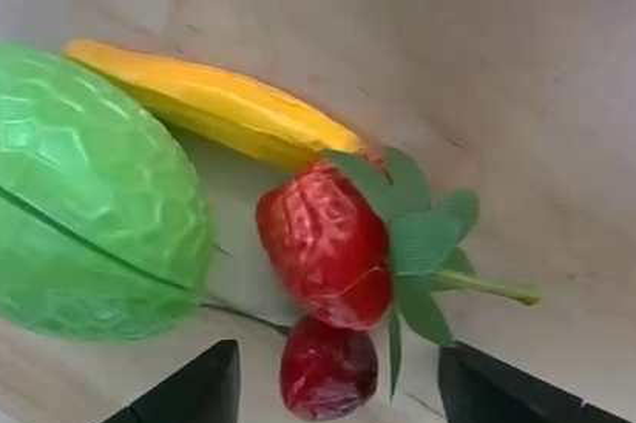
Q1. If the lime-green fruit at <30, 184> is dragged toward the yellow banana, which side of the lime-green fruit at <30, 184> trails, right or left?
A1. left

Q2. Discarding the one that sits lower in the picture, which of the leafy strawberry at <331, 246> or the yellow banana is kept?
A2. the yellow banana

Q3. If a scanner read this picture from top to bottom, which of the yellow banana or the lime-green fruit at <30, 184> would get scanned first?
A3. the yellow banana

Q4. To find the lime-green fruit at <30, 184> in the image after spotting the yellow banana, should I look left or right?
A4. left

